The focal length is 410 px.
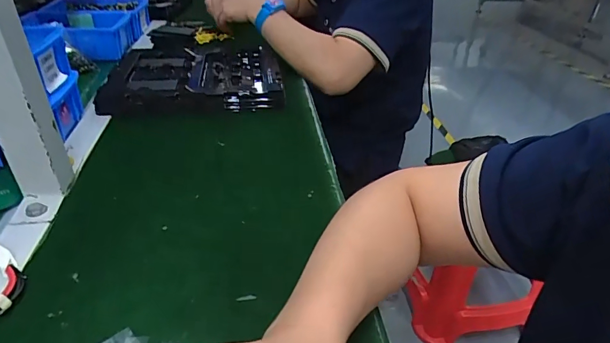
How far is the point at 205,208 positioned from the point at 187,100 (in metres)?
0.22

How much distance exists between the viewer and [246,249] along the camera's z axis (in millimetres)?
379

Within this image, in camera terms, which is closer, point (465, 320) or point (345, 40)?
point (345, 40)

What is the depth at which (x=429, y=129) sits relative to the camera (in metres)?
1.00

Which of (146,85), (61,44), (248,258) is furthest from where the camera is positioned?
(146,85)

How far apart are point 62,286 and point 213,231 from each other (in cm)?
13.3

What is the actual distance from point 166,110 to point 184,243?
0.873ft

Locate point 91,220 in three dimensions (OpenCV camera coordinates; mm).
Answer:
(-215, 50, 410)

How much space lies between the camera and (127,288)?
34.3 cm

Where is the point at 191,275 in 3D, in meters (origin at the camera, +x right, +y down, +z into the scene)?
(-0.098, 0.090, 0.352)

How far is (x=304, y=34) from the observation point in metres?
0.67

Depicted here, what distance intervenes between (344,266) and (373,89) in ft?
1.85

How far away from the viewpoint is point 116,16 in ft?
2.70

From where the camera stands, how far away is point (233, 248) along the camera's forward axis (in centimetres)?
37.9

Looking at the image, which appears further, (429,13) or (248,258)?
(429,13)

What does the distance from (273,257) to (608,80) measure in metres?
2.74

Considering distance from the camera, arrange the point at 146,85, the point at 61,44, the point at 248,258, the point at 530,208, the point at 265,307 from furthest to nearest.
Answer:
the point at 146,85 → the point at 61,44 → the point at 248,258 → the point at 265,307 → the point at 530,208

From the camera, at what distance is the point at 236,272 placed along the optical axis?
35.7 centimetres

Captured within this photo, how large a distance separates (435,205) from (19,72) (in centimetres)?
37.8

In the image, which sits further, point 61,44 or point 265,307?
point 61,44

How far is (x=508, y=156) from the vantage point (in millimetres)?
295

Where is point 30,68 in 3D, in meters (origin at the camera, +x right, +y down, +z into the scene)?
(-0.253, -0.095, 0.376)

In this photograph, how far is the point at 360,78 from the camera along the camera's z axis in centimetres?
72.1
